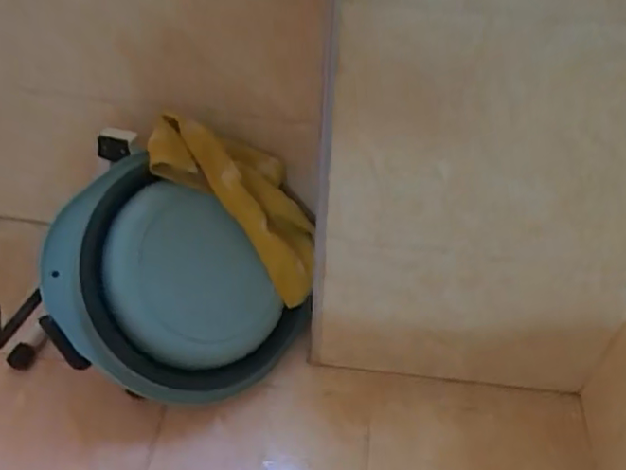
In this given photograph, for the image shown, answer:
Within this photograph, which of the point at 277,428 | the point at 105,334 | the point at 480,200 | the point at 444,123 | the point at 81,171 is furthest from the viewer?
the point at 81,171

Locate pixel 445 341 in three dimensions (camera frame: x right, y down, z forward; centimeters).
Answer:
(18.9, 15.2, 84.1)

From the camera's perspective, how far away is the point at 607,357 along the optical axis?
2.601 ft

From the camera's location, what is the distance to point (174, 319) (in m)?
0.796

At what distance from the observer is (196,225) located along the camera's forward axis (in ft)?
2.699

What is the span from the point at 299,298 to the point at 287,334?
0.059 meters

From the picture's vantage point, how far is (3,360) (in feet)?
3.026

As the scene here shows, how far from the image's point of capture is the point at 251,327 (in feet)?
2.814

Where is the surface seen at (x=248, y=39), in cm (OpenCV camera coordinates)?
(-8.6, -26.3, 80.0)

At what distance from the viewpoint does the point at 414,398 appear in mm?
884

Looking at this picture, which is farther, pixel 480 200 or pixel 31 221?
pixel 31 221

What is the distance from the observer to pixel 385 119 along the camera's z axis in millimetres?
583

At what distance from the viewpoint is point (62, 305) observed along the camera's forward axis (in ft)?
2.500

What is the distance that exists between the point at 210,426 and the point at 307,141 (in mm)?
443

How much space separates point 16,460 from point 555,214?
0.769 metres

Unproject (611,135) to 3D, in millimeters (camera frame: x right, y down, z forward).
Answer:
(303, -101, 596)

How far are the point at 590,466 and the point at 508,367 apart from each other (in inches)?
6.65

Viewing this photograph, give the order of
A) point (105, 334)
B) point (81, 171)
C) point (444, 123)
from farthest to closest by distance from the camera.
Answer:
1. point (81, 171)
2. point (105, 334)
3. point (444, 123)

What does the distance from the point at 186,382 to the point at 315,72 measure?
0.458 m

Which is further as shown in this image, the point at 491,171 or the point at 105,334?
the point at 105,334

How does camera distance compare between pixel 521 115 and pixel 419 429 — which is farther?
pixel 419 429

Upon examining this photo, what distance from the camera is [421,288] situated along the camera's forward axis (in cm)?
76.9

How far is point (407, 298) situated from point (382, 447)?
8.79 inches
